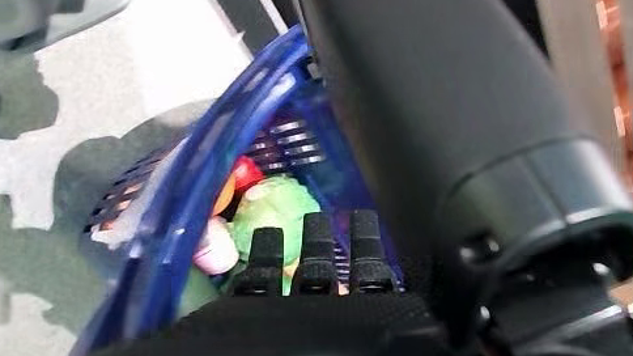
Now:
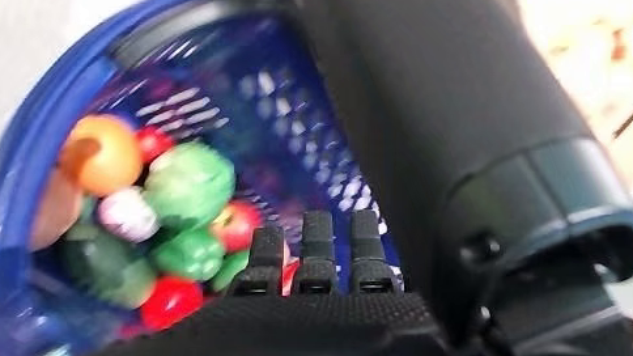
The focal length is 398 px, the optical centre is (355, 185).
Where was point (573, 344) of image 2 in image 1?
on the gripper
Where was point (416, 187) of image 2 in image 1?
on the gripper
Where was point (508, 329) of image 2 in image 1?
on the gripper
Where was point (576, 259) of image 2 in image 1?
on the gripper
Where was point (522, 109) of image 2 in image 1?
on the gripper
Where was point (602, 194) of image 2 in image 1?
on the gripper
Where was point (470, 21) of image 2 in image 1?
on the gripper
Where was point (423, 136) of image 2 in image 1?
on the gripper
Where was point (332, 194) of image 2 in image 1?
hidden
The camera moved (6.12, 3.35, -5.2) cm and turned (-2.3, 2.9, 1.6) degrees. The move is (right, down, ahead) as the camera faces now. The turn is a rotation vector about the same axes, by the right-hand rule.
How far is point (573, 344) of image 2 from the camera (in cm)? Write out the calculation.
In image 1: it moves with the camera, so can't triangulate
Depth by eye ≈ 5.3 cm
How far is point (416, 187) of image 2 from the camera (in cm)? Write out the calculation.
In image 1: it moves with the camera, so can't triangulate
Depth by eye ≈ 5.8 cm
